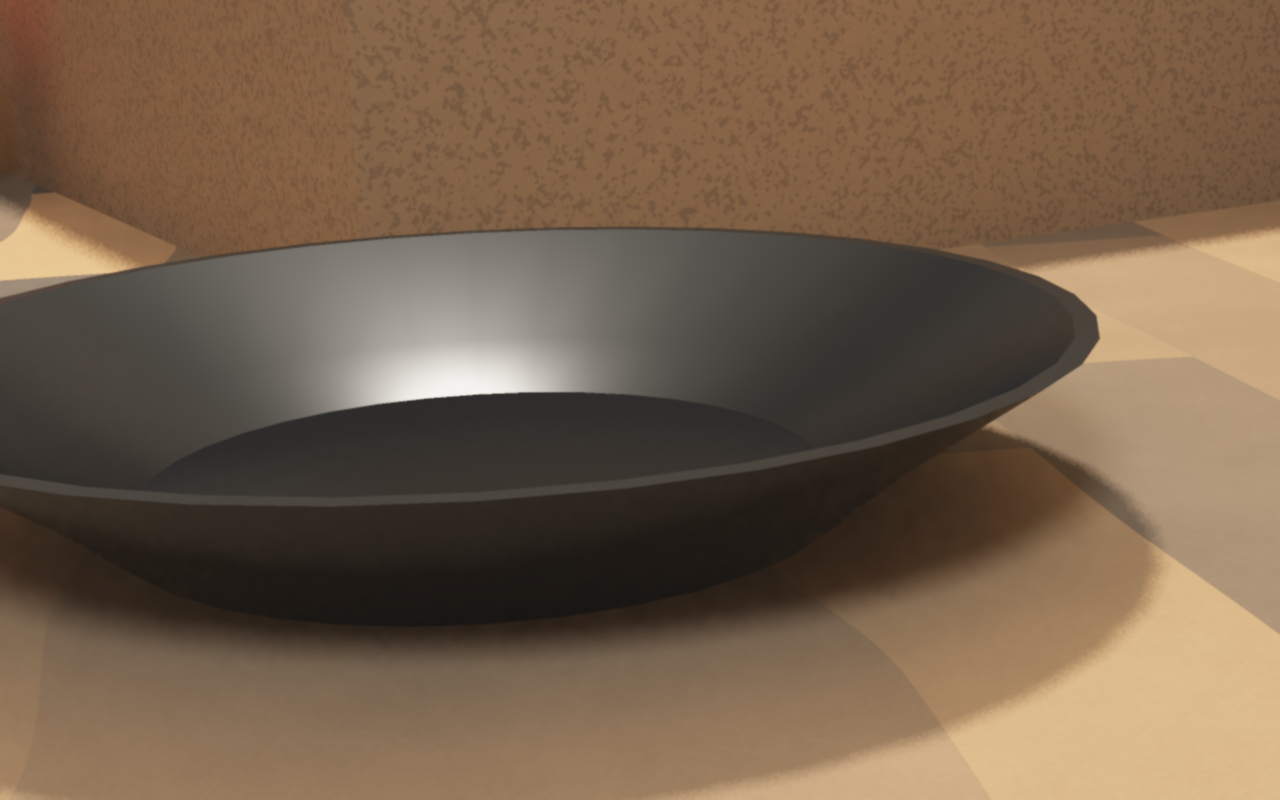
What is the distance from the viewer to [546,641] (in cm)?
22.8

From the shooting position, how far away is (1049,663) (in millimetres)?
216

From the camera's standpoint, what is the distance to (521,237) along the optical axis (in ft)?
1.15

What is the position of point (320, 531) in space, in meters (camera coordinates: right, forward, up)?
(-0.032, 0.206, -0.013)

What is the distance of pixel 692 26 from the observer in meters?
0.41

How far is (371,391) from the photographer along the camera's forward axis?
0.32 meters

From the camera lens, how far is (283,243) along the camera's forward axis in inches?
16.92

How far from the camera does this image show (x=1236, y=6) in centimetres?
48.3

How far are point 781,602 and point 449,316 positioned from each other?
117 millimetres

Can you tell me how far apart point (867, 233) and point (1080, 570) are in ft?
0.68

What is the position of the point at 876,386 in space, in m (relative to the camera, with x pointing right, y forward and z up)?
(0.033, 0.295, 0.002)

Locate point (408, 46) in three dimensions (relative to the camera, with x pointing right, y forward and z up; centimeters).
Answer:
(-4.3, 38.7, 6.6)

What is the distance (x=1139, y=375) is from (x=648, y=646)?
14.0 cm

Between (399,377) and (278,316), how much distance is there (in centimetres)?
2.3

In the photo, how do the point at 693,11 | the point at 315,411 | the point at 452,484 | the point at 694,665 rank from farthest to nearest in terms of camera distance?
the point at 693,11 → the point at 315,411 → the point at 452,484 → the point at 694,665

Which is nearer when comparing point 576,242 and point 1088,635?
point 1088,635

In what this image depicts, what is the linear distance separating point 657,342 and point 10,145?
1.250ft

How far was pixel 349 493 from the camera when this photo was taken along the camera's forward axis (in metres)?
0.27

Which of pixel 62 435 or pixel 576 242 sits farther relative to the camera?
pixel 576 242

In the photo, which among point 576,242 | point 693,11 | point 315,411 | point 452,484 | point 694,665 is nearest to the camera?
point 694,665

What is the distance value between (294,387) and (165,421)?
0.03 m

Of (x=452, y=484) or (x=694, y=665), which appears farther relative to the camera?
(x=452, y=484)

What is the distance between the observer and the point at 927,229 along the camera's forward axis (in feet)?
1.49
